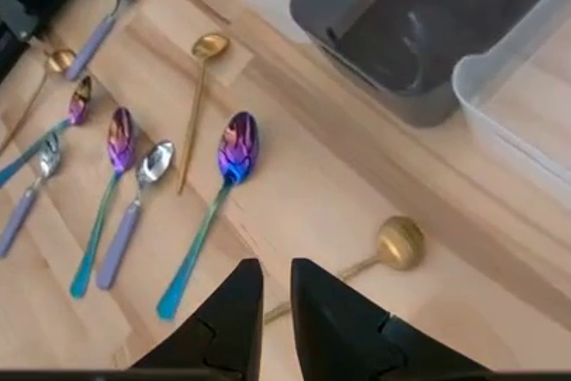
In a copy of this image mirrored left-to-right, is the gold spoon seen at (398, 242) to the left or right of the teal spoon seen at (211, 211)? left
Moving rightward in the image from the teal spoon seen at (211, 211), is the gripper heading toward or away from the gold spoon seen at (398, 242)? toward
